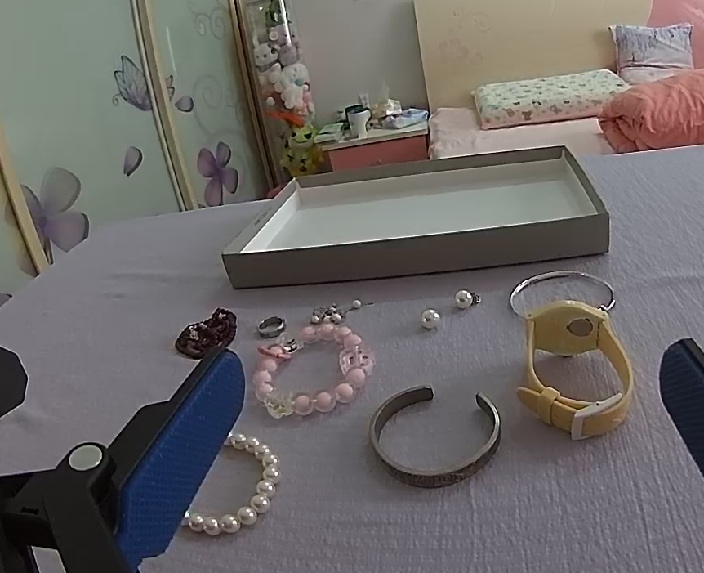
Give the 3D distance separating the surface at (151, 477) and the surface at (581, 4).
Roughly 246.7 centimeters
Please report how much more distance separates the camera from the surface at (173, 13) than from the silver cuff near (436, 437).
Roughly 143.6 centimeters
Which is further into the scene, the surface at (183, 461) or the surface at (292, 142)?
The surface at (292, 142)
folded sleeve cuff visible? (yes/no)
No
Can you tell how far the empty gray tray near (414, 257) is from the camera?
Roughly 38.9 centimeters
